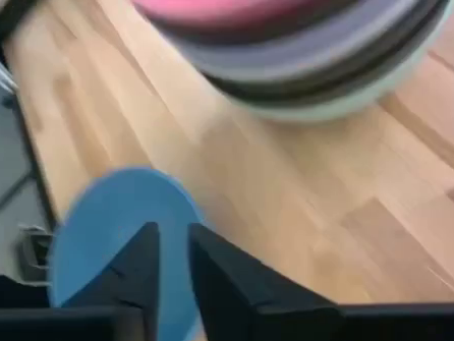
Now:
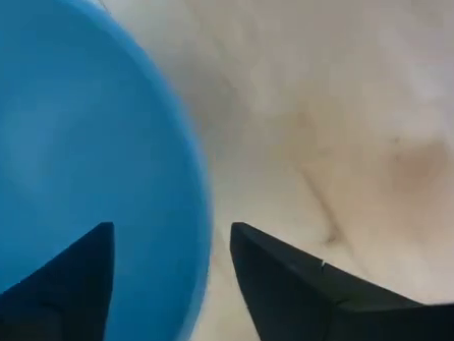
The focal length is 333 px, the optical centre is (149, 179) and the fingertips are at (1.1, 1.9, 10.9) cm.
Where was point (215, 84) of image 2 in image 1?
[229, 217]
